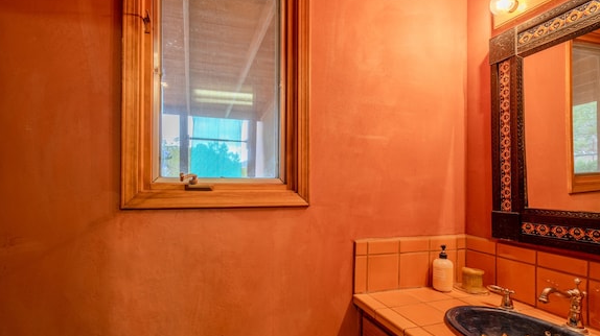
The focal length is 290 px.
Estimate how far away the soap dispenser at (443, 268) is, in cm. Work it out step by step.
Opposite edges: (442, 244), (442, 292)
True span ~ 21.0 cm
Span in the image = 292 - 244 = 48 px
Depth = focal length * true span / span in the image = 290 * 21.0 / 48 = 126.9 cm
